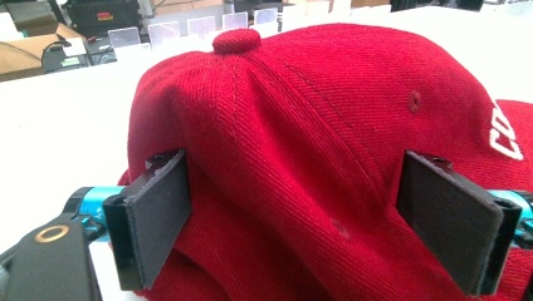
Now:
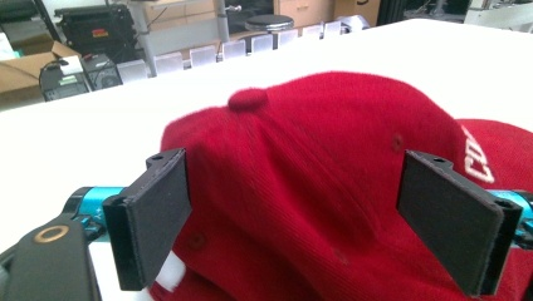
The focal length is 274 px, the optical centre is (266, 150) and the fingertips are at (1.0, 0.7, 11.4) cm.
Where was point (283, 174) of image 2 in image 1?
[274, 128]
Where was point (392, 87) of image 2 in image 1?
[411, 40]
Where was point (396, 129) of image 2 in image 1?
[414, 87]
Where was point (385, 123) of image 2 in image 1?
[401, 78]
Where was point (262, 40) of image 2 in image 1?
[265, 14]
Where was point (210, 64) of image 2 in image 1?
[209, 35]
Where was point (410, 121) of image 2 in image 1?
[431, 79]
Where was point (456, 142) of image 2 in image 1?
[482, 110]
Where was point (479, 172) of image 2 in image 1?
[505, 148]
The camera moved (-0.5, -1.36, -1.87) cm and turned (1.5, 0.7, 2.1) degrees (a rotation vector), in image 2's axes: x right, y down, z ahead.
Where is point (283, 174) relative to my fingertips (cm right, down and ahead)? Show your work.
In image 1: (274, 128)
Lens distortion: small
Corrected for the turn = (274, 128) rotated by (-1.5, -0.7, -2.1) degrees = (270, 135)
Disparity in y = 135 − 174 = -39 px
Pixels from centre = 135 − 150 = -15 px
Depth = (focal length × move down − pixels from centre × move ahead) / disparity = (274 × (-1.36) − (-15) × (-1.87)) / (-39) = (-372.64 − 28.05) / (-39) = -400.69 / (-39) = 10.3 cm
Right of the camera = (x − centre x) × depth / focal length = (283 − 266) × 10.3 / 274 = 0.6 cm
Down from the camera = (y − centre y) × depth / focal length = (174 − 150) × 10.3 / 274 = 0.9 cm
From the fingertips = (right, down, depth) − fingertips = (0.6, 0.9, 10.3) − (1.0, 0.7, 11.4) = (-0.4, 0.2, -1.1) cm
Between the fingers? yes
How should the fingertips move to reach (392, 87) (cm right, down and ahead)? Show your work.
In image 1: (411, 40)
Lens distortion: small
Corrected for the turn = (411, 40) rotated by (-1.5, -0.7, -2.1) degrees = (401, 44)
Disparity in y = 44 − 87 = -43 px
Pixels from centre = 44 − 150 = -106 px
Depth = (focal length × move down − pixels from centre × move ahead) / disparity = (274 × (-1.36) − (-106) × (-1.87)) / (-43) = (-372.64 − 198.22) / (-43) = -570.86 / (-43) = 13.3 cm
Right of the camera = (x − centre x) × depth / focal length = (392 − 266) × 13.3 / 274 = 6.1 cm
Down from the camera = (y − centre y) × depth / focal length = (87 − 150) × 13.3 / 274 = -3.1 cm
From the fingertips = (right, down, depth) − fingertips = (6.1, -3.1, 13.3) − (1.0, 0.7, 11.4) = (5.1, -3.8, 1.9) cm
Between the fingers? no
